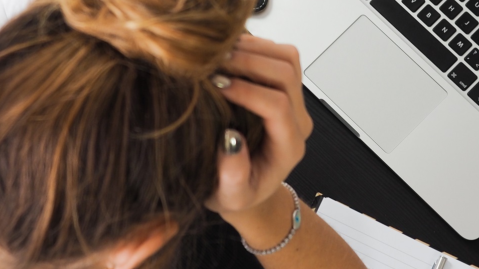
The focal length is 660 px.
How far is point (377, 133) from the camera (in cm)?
59.5
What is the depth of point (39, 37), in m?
0.33
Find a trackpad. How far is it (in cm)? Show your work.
Position in the image: (375, 84)
Endpoints: (331, 44), (420, 123)
Span in pixels = √((420 - 331)² + (123 - 44)²) = 119 px
True span ≈ 10.8 cm
Depth = focal length · true span / span in pixels = 660 · 10.8 / 119 = 59.9 cm
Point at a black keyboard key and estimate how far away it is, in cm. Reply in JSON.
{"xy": [414, 31], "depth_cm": 60.7}
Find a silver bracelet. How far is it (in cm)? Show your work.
Position in the image: (288, 235)
Endpoints: (261, 254), (299, 197)
Span in pixels = √((299 - 261)² + (254 - 197)²) = 69 px
True span ≈ 5.3 cm
Depth = focal length · true span / span in pixels = 660 · 5.3 / 69 = 50.7 cm
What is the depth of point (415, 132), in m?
0.59
